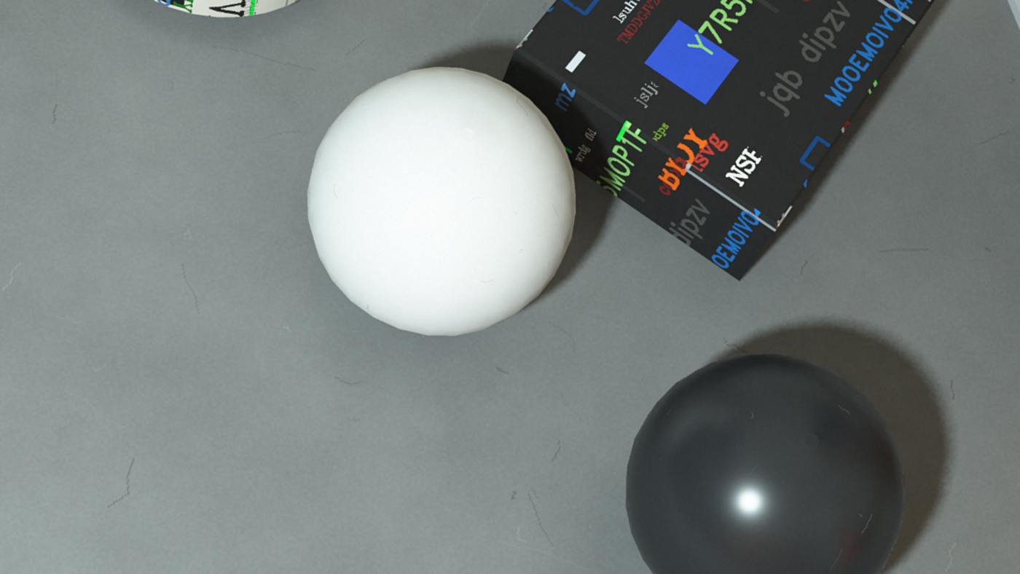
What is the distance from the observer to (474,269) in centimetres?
39.4

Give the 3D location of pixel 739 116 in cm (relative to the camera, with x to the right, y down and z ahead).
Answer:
(5.2, -3.8, 44.4)

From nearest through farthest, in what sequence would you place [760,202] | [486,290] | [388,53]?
[486,290]
[760,202]
[388,53]

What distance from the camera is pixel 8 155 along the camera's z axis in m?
0.432

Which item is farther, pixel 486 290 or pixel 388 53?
pixel 388 53

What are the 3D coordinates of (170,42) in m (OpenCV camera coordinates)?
(-0.078, -0.056, 0.453)

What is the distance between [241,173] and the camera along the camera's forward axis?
0.442 metres

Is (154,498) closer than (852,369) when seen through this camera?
Yes

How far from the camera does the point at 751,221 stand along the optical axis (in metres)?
0.437

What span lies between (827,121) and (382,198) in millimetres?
115

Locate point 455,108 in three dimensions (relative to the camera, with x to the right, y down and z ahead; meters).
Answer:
(-0.011, -0.036, 0.395)

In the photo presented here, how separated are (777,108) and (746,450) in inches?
3.97

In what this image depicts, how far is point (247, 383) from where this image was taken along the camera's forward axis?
42.1 centimetres

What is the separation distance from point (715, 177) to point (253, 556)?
130 millimetres

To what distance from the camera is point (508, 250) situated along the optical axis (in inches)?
15.56

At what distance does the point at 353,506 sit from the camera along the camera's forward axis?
413 mm

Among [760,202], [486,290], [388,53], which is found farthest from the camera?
[388,53]

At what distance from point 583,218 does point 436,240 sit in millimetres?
73

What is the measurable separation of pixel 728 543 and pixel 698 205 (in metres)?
0.094

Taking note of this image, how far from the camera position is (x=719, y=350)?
1.471ft

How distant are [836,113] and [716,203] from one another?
3.7 cm

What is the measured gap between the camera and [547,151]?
0.402 meters
